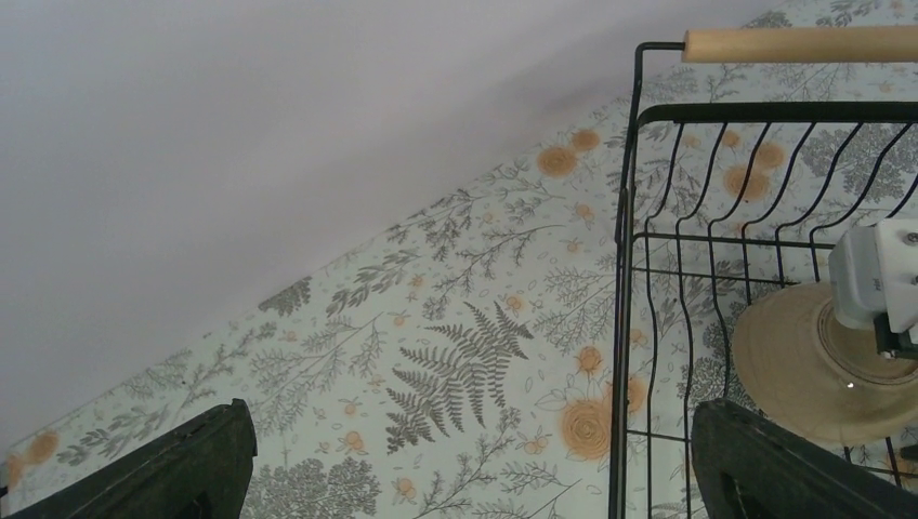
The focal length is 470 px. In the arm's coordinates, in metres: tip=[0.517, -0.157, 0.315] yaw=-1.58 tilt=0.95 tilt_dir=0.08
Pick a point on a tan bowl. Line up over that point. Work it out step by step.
Tan bowl: at (836, 394)
Spot straight below the gripper: (523, 492)
Offset right in the picture ~ 0.199 m
Offset up in the picture ~ 0.049 m
Picture right, in the arm's axes = (cos(yaw), sin(yaw)) = (cos(-1.58), sin(-1.58)) = (-0.009, -1.000)
Picture up, in the arm's axes = (-sin(yaw), cos(yaw)) = (1.000, -0.009)
Move = offset right * picture right + offset up * picture up = 0.199 * (-0.009, -1.000) + 0.049 * (1.000, -0.009) = (0.047, -0.199) m
Goal = tip + move = (0.517, -0.157) + (0.047, -0.199) = (0.564, -0.356) m
Distance to move = sqrt(0.047**2 + (-0.199)**2) = 0.204 m
Lined up before moving (within 0.02 m)? 0.204 >= 0.02, so no
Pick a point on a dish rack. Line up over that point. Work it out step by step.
Dish rack: at (724, 238)
Spot straight below the gripper: (523, 492)
Offset right in the picture ~ 0.196 m
Offset up in the picture ~ 0.204 m
Picture right, in the arm's axes = (cos(yaw), sin(yaw)) = (cos(-1.58), sin(-1.58)) = (-0.009, -1.000)
Picture up, in the arm's axes = (-sin(yaw), cos(yaw)) = (1.000, -0.009)
Move = offset right * picture right + offset up * picture up = 0.196 * (-0.009, -1.000) + 0.204 * (1.000, -0.009) = (0.202, -0.198) m
Goal = tip + move = (0.517, -0.157) + (0.202, -0.198) = (0.719, -0.355) m
Distance to move = sqrt(0.202**2 + (-0.198)**2) = 0.283 m
Lined up before moving (within 0.02 m)? 0.283 >= 0.02, so no
